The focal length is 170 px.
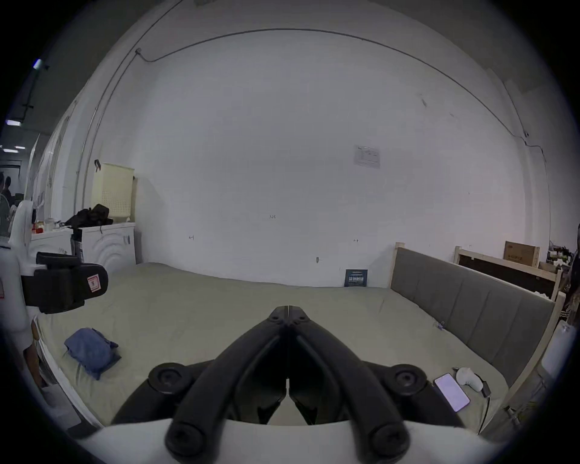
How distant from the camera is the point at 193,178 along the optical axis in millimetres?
1161

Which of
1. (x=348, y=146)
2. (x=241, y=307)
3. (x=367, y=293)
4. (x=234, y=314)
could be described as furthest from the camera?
(x=348, y=146)

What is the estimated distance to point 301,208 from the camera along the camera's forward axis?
1168 mm

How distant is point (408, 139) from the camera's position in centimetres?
109.6

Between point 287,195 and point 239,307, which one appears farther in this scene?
point 287,195

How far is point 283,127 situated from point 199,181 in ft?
2.469

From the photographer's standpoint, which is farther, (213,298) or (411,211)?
(411,211)

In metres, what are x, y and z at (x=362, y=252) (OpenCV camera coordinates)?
(0.532, 0.146, 1.180)

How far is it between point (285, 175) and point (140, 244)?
1467 mm

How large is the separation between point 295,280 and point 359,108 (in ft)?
4.779

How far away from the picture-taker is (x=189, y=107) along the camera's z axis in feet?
3.613

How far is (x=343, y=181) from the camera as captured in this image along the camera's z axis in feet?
3.767

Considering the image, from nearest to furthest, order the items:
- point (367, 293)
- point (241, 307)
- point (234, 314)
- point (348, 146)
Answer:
1. point (234, 314)
2. point (241, 307)
3. point (367, 293)
4. point (348, 146)

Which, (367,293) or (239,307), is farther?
(367,293)

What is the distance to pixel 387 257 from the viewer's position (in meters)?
1.176

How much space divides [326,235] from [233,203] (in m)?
0.695

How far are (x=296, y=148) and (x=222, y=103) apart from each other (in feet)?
2.515

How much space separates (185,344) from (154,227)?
3.936 feet

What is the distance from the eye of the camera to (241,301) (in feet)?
2.760

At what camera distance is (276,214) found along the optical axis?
1.173 m

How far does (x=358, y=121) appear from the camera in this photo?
1.103m

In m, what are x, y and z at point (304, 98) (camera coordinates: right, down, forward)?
(0.110, -1.056, 1.093)

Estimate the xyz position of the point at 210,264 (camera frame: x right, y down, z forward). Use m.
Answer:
(-0.603, 0.244, 1.203)
